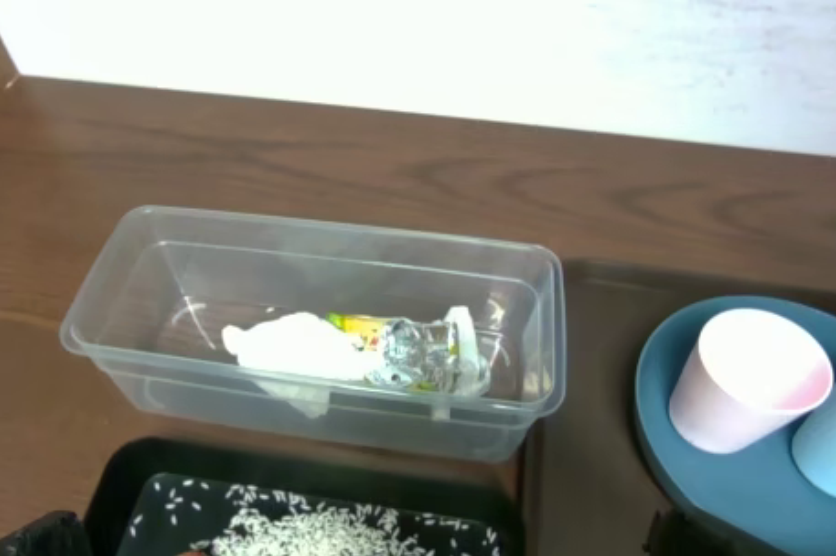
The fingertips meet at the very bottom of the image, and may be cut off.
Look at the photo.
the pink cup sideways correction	Right by 25.2 centimeters.
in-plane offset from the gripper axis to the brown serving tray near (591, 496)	Right by 15.3 centimeters, down by 20.7 centimeters.
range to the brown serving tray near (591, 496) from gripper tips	35.3 centimeters.
